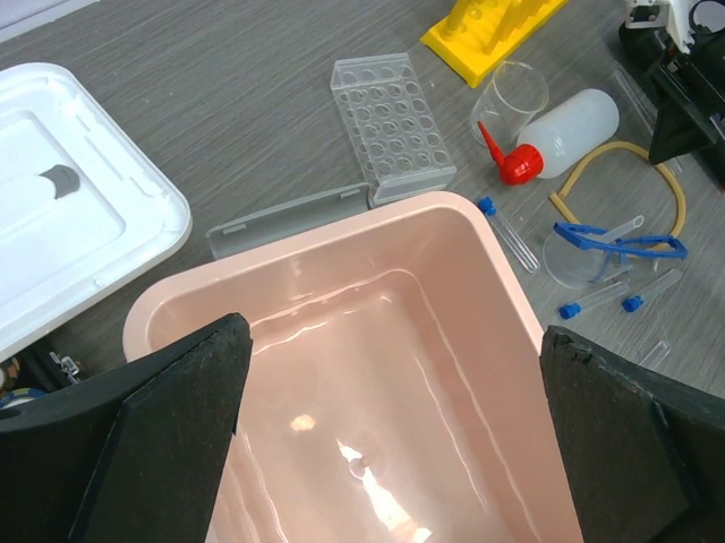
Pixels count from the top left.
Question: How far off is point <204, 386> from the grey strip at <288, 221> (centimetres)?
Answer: 18.8cm

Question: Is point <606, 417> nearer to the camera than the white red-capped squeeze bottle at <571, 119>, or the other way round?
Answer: point <606, 417>

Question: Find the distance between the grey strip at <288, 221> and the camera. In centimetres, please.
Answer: 29.7cm

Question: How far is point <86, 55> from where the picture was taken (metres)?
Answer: 0.445m

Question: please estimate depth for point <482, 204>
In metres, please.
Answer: 0.471m

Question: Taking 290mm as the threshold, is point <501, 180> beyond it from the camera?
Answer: yep

